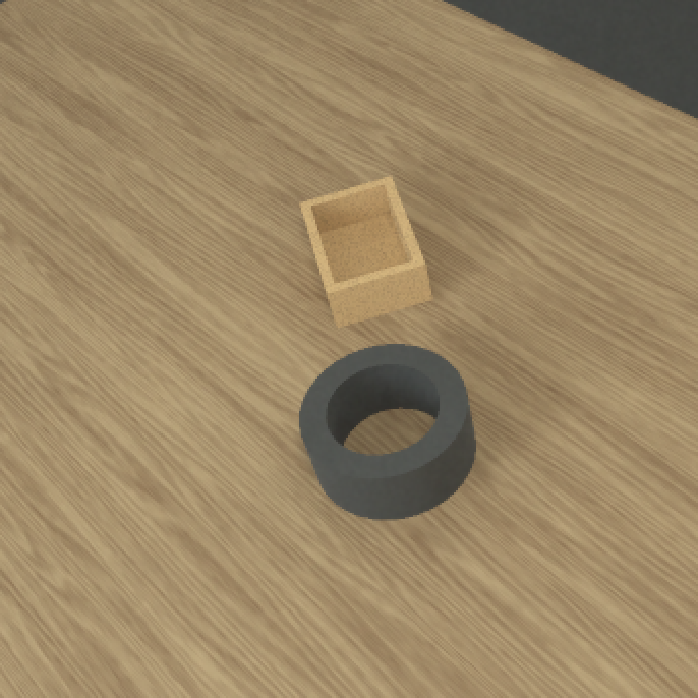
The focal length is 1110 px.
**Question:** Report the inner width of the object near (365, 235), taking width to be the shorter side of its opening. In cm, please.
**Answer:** 6.1 cm

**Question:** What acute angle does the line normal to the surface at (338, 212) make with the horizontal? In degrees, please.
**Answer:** 0 degrees

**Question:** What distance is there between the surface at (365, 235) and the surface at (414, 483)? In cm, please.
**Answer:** 27.2 cm

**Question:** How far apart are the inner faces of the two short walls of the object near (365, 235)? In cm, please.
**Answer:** 9.3 cm

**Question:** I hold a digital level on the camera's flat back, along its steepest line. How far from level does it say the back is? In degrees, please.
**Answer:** 44 degrees

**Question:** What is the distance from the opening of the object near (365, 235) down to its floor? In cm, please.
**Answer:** 2.9 cm

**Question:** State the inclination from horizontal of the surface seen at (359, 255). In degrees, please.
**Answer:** 0 degrees

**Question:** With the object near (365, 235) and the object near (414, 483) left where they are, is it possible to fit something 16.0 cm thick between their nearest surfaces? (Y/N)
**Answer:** N

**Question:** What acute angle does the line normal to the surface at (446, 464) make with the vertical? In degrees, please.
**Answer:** 89 degrees

